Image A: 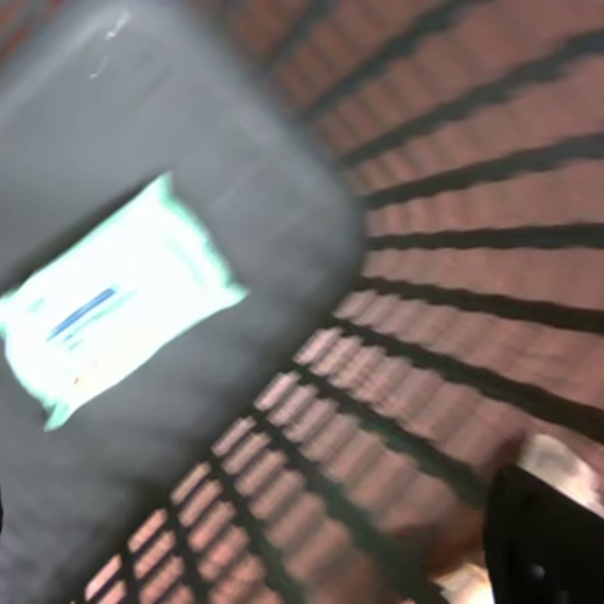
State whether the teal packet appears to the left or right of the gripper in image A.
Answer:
left
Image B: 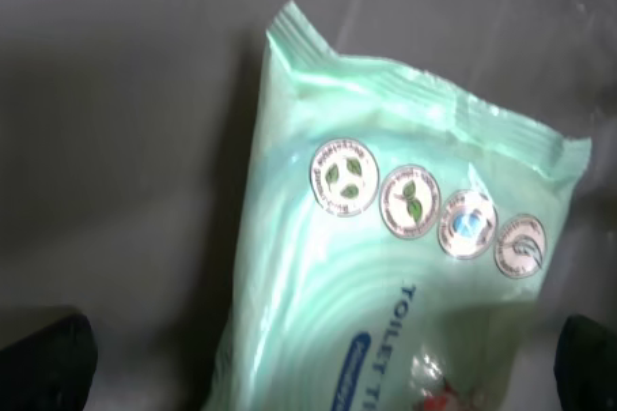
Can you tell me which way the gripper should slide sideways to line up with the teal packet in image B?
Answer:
right
